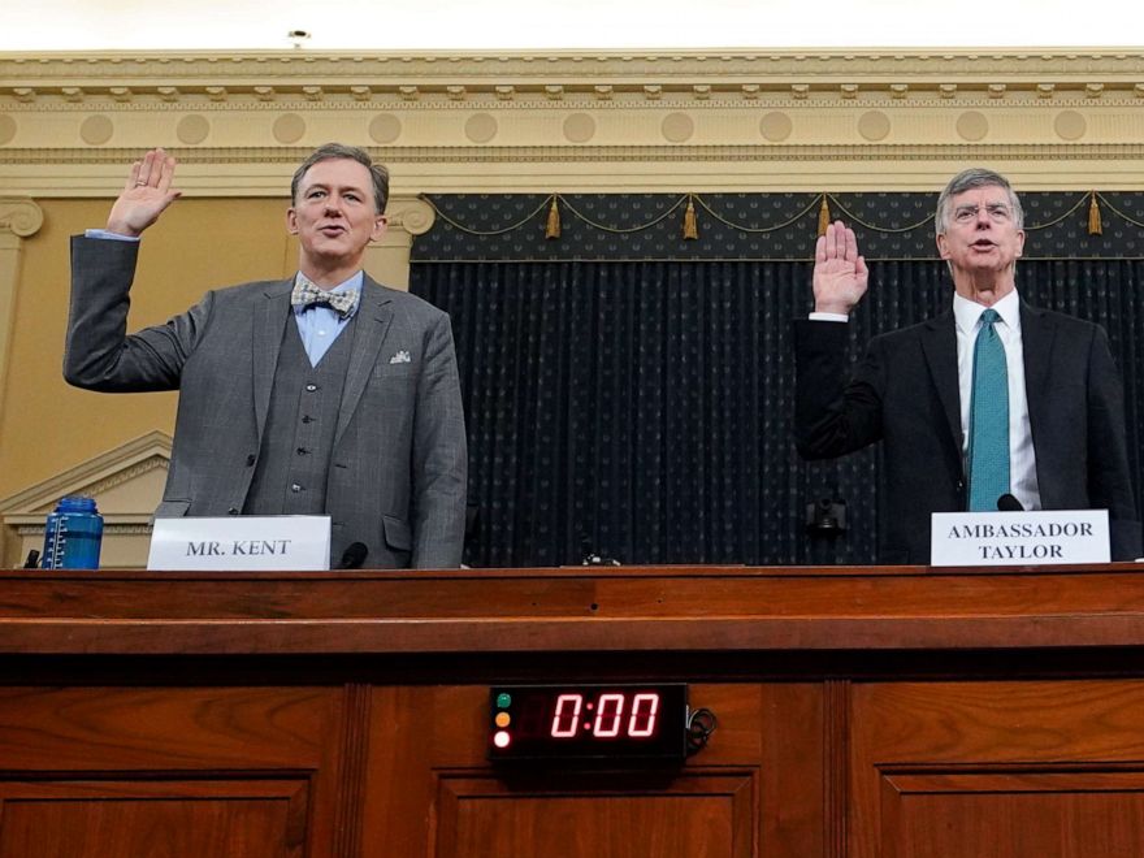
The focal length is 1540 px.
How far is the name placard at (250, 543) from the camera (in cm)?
184.0
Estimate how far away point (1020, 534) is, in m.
1.840
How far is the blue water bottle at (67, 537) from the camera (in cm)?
208.6
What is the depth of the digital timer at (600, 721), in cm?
154.8
